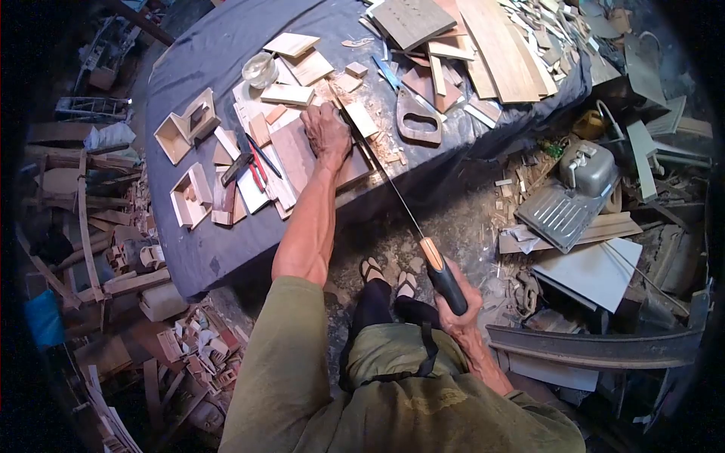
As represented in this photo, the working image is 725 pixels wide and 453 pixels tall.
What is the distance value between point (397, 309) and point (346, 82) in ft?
3.674

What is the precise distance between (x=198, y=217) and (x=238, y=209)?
0.159 m

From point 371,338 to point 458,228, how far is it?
882 mm

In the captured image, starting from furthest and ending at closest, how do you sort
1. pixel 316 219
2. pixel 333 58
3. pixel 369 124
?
pixel 333 58 > pixel 369 124 > pixel 316 219

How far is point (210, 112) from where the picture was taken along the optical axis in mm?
461

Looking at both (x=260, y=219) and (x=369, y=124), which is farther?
(x=260, y=219)

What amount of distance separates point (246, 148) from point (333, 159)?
0.233 metres

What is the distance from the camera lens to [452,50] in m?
0.421

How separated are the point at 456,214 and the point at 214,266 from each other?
1.162 metres

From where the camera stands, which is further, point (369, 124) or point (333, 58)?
point (333, 58)

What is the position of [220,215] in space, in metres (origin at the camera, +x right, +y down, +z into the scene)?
(-0.368, -0.024, 0.482)

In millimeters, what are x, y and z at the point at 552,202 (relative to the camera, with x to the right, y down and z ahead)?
(1073, -132, 1054)

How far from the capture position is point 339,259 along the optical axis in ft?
4.326

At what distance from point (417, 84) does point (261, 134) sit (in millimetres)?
385

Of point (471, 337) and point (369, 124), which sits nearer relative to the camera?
point (471, 337)

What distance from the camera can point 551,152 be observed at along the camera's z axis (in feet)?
3.746

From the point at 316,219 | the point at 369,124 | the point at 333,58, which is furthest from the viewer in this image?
the point at 333,58

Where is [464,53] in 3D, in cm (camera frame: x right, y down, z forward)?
(23.1, -42.3, 42.1)

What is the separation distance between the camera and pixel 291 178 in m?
0.453

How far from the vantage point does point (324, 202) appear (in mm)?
335

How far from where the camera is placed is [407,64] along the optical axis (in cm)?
49.1

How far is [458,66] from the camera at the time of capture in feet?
1.521

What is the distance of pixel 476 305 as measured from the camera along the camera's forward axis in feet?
1.034
